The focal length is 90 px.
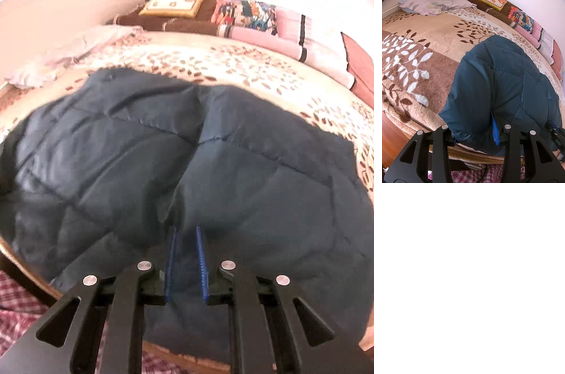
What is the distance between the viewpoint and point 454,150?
0.440ft

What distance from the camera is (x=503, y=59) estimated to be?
0.16 m

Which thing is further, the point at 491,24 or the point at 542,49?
the point at 542,49

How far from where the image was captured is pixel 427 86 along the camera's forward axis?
162 mm

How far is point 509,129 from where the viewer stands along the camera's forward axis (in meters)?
0.07

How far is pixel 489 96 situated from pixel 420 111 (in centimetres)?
12.7

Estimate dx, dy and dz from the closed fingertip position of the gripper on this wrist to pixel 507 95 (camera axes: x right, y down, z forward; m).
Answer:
(0.055, -0.025, 0.013)

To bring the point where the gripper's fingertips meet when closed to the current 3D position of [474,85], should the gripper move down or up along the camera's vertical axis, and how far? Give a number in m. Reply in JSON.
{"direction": "up", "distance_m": 0.040}

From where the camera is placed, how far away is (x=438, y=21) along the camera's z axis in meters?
0.26

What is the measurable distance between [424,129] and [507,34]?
666 millimetres

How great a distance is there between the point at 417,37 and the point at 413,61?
108 millimetres

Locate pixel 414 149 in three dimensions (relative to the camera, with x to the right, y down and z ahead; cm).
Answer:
(-5.3, 5.2, 4.9)

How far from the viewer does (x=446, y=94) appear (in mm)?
173

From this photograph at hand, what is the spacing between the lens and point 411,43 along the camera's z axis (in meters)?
0.18

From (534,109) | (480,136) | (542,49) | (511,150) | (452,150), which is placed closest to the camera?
(511,150)

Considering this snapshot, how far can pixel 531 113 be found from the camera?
15.9cm

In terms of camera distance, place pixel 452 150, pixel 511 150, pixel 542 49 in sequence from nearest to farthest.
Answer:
1. pixel 511 150
2. pixel 452 150
3. pixel 542 49

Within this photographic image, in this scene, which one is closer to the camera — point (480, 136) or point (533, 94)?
point (480, 136)

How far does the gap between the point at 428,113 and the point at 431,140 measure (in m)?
0.09

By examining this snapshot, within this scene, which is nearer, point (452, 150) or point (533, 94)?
point (452, 150)

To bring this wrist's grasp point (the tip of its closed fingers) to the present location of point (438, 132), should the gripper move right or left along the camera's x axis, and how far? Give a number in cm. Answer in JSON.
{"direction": "left", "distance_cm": 3.7}

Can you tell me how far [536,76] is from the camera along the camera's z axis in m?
0.20

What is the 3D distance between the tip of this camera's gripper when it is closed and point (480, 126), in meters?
0.04

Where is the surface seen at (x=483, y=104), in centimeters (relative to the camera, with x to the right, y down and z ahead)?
(1.2, 1.5, 10.3)

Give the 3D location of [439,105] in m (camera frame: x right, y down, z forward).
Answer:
(-0.067, 0.027, 0.160)

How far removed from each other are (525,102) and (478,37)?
0.957 ft

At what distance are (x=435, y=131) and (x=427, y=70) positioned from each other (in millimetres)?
152
